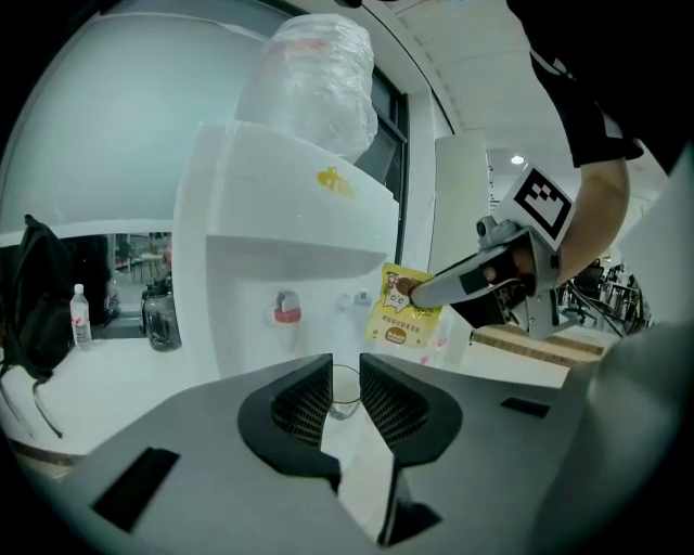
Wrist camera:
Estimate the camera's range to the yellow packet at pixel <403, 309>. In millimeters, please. 178
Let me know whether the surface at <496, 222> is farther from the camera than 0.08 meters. yes
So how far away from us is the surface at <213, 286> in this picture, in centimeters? 12
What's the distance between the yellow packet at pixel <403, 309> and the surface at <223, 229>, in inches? 8
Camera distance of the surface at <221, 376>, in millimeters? 138
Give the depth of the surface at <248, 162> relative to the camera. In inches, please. 4
